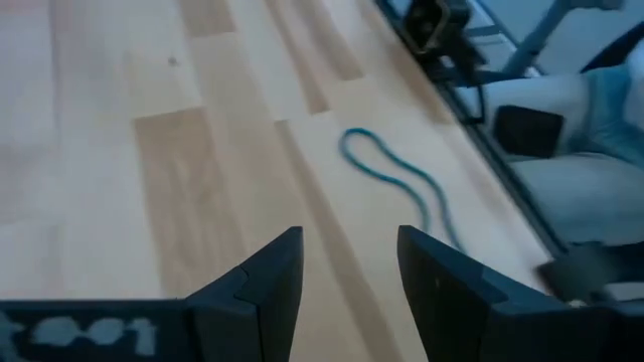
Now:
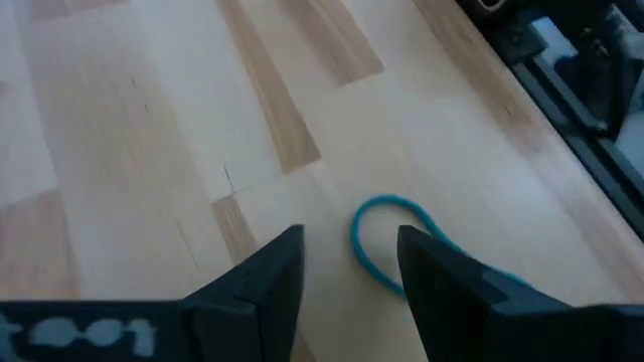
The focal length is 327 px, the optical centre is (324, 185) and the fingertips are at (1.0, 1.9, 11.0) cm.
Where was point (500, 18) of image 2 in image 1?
[427, 58]
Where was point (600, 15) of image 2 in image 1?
[471, 67]
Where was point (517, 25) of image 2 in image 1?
[439, 63]
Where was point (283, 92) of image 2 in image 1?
[312, 79]
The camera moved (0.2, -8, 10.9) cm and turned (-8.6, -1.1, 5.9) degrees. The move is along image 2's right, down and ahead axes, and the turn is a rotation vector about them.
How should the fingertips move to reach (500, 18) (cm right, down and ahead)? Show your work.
Same point in image 1: (427, 58)
Lens distortion: small
Without the rotation = (427, 58) rotated by (8.6, 1.1, -5.9) degrees = (425, -15)
Disparity in x = 425 - 500 = -75 px
Pixels from centre = 425 - 324 = 101 px
Depth = (focal length * move right - pixels from centre * move ahead) / disparity = (327 * 0.2 - 101 * 10.9) / (-75) = (65.4 - 1100.9) / (-75) = -1035.5 / (-75) = 13.8 cm
Right of the camera: about 7.6 cm
Down from the camera: about -7.2 cm
From the fingertips = (right, down, depth) - fingertips = (7.6, -7.2, 13.8) - (1.0, 1.9, 11.0) = (6.6, -9.1, 2.8) cm
Between the fingers? no
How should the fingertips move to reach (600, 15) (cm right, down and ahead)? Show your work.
Same point in image 1: (471, 67)
Lens distortion: small
Without the rotation = (471, 67) rotated by (8.6, 1.1, -5.9) degrees = (473, -10)
Disparity in x = 473 - 600 = -127 px
Pixels from centre = 473 - 324 = 149 px
Depth = (focal length * move right - pixels from centre * move ahead) / disparity = (327 * 0.2 - 149 * 10.9) / (-127) = (65.4 - 1624.1) / (-127) = -1558.7 / (-127) = 12.3 cm
Right of the camera = (x - centre x) * depth / focal length = (600 - 324) * 12.3 / 327 = 10.4 cm
Down from the camera = (y - centre y) * depth / focal length = (15 - 185) * 12.3 / 327 = -6.4 cm
From the fingertips = (right, down, depth) - fingertips = (10.4, -6.4, 12.3) - (1.0, 1.9, 11.0) = (9.4, -8.3, 1.3) cm
Between the fingers? no
